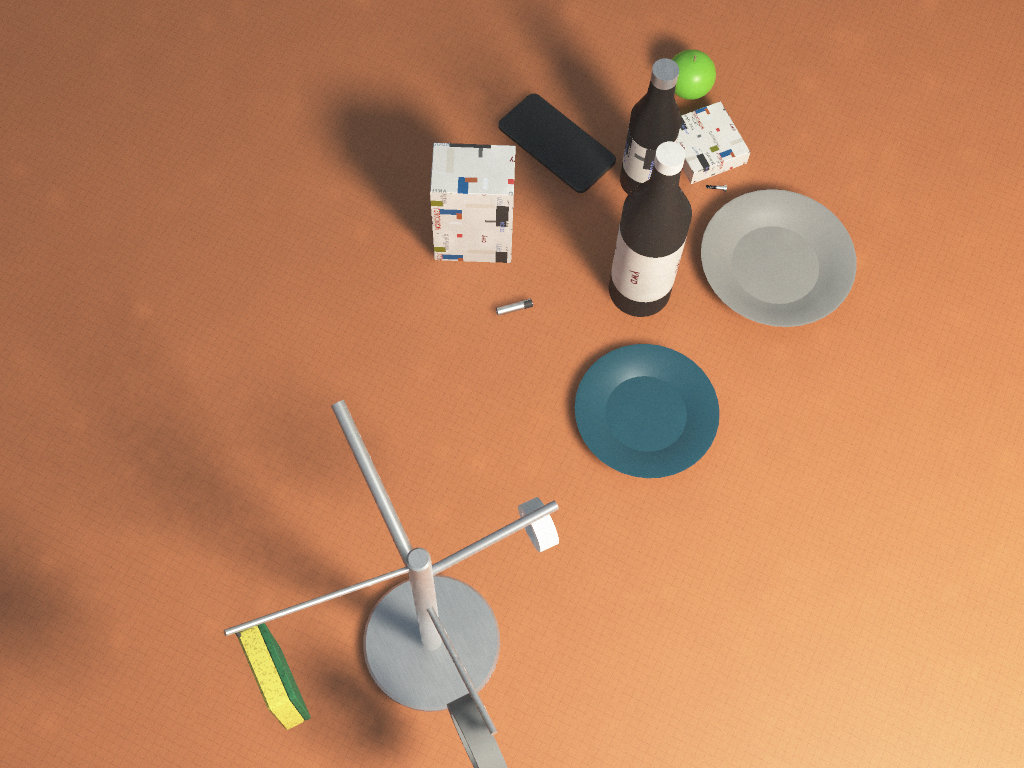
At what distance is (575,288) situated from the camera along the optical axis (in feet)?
5.453

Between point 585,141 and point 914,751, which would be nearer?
point 914,751

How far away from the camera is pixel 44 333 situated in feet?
5.332

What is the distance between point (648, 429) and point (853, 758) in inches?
16.71

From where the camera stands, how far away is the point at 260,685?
1106 millimetres

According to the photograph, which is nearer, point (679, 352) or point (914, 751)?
point (914, 751)

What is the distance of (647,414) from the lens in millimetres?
1594

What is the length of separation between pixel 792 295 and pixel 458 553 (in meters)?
0.636

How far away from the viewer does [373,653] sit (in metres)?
1.468

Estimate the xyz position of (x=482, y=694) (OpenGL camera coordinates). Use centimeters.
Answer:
(-3.2, -33.5, -146.7)

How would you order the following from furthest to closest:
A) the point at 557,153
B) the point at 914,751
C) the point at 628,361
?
1. the point at 557,153
2. the point at 628,361
3. the point at 914,751

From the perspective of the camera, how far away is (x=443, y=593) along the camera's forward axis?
4.907ft

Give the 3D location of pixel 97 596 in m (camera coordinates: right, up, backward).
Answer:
(-0.457, -0.234, -1.501)

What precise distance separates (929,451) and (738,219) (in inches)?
14.34

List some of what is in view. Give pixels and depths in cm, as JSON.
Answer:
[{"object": "plate", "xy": [647, 411], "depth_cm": 159.6}]

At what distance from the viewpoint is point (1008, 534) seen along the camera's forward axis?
5.082ft

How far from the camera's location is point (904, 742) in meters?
1.455

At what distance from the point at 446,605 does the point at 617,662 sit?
19.6 centimetres
